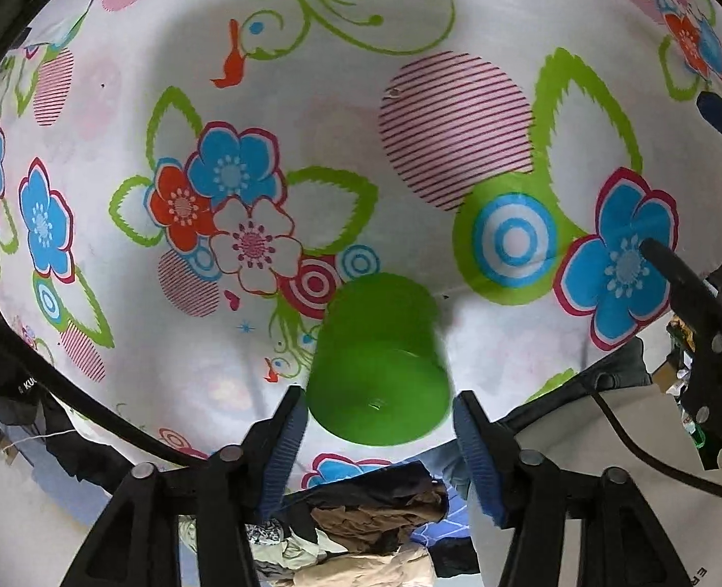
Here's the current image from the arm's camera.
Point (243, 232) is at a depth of 12.1cm.
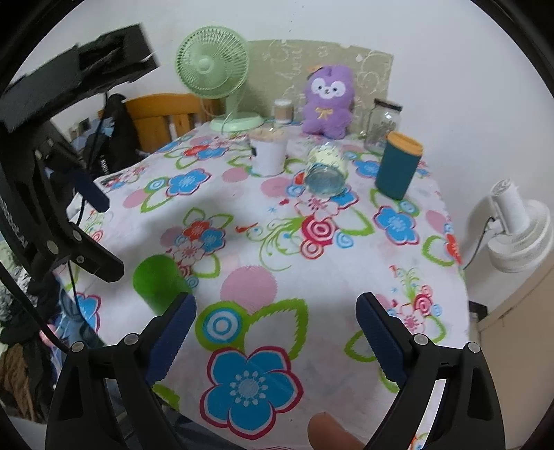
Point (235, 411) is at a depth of 13.1cm.
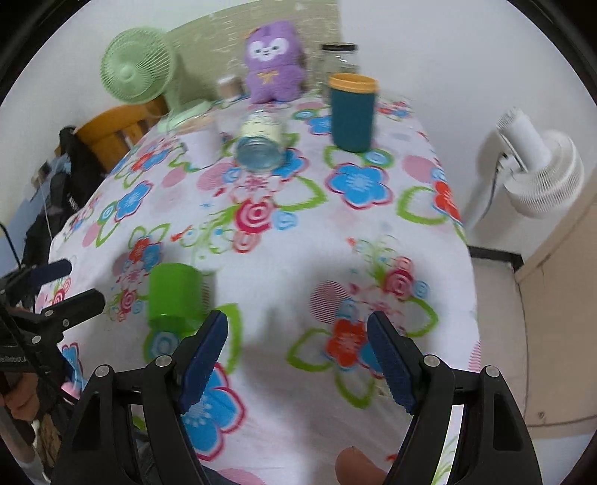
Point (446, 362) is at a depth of 14.4cm.
